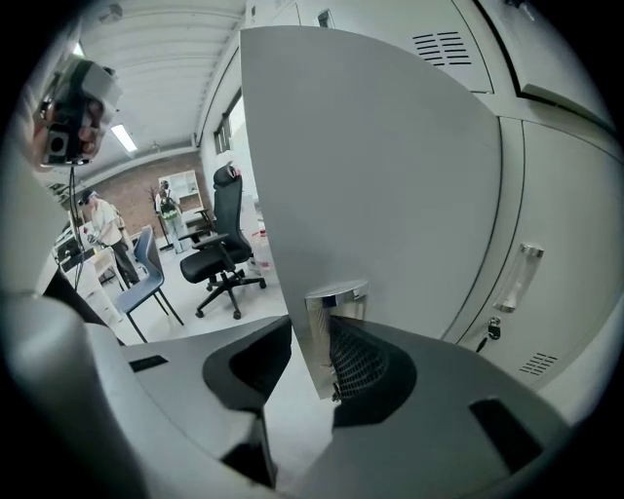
Query: What distance separates point 346,275 from the camera? In centimeters, please. A rough figure will do. Tell me briefly.
Result: Looking through the camera, point 346,275 is about 10 cm away.
Query: What distance separates point 253,279 from the camera? In centimeters, please. A rough figure will do. Tell me briefly.
Result: Looking through the camera, point 253,279 is about 131 cm away.
Query: What distance separates point 300,172 from the camera? In centimeters, please. A rough figure will do. Tell me briefly.
Result: Looking through the camera, point 300,172 is about 9 cm away.
Query: What distance separates point 248,231 from the camera? In centimeters, please. A rough figure will do. Tell me briefly.
Result: Looking through the camera, point 248,231 is about 146 cm away.
Query: What distance separates point 224,314 from the camera? In centimeters, please. A rough figure will do. Tell me briefly.
Result: Looking through the camera, point 224,314 is about 106 cm away.
Query: What distance separates point 219,254 from the camera? In centimeters, please. A rough figure will do. Tell me briefly.
Result: Looking through the camera, point 219,254 is about 91 cm away.
Query: What's the camera's distance to point 193,222? In centimeters, please. A rough figure will do. Tell me briefly.
Result: The camera's distance to point 193,222 comes out to 366 cm.
